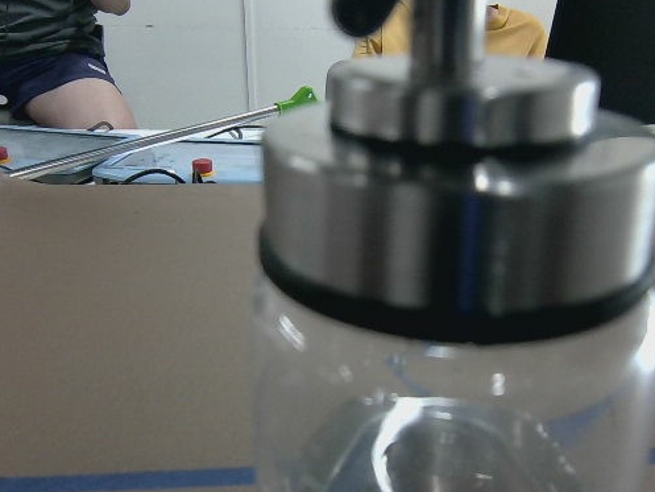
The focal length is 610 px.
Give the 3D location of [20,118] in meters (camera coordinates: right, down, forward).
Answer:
(-0.728, -0.304, 1.501)

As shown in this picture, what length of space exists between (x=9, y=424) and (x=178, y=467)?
0.294 ft

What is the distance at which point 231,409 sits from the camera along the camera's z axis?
30.1 centimetres

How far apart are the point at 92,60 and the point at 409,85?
1.42 m

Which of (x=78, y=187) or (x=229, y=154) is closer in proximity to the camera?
(x=78, y=187)

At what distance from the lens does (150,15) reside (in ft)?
7.60

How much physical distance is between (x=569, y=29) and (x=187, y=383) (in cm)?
58.8

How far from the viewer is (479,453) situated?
24.7cm

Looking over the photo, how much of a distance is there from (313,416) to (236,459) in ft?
0.12

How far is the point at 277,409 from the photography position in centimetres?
29.1

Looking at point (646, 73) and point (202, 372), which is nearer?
point (202, 372)

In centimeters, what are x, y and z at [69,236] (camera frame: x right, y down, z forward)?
(-20.5, -0.7, 50.1)

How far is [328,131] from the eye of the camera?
1.299 ft

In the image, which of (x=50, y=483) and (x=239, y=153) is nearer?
(x=50, y=483)

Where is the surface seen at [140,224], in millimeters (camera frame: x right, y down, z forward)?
(-156, -18, 522)

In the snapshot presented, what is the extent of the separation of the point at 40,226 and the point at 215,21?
79.29 inches

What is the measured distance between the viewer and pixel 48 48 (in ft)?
5.04

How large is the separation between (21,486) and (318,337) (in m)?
0.14

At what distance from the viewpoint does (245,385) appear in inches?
12.51

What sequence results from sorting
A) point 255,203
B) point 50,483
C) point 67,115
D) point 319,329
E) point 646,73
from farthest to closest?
point 67,115
point 646,73
point 255,203
point 319,329
point 50,483

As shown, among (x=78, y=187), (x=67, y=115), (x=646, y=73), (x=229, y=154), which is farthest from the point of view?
(x=67, y=115)

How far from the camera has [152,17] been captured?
2.32 meters

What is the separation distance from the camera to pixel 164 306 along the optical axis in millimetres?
396
